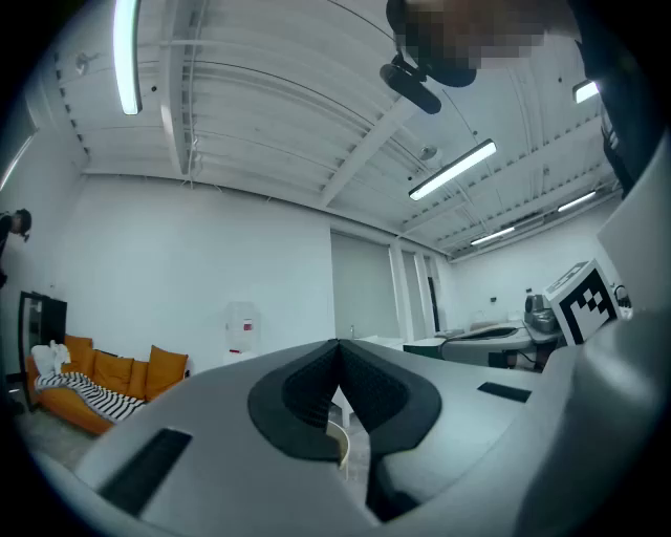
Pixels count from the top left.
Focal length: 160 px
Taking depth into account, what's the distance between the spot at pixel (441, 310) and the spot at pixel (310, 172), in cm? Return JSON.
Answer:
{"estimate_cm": 448.3}
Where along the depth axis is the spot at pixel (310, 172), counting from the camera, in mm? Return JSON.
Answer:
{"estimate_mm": 1852}
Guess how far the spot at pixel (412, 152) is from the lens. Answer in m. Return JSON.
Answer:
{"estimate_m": 1.539}
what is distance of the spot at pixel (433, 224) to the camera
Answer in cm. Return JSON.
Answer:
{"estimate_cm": 320.6}
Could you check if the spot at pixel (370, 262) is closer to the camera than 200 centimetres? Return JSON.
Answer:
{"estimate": false}
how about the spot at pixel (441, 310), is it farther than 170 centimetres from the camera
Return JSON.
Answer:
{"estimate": true}
